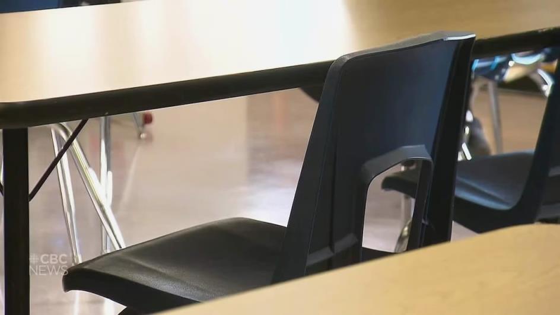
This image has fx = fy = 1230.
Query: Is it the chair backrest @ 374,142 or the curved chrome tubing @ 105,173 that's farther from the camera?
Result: the curved chrome tubing
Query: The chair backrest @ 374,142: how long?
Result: 0.41m
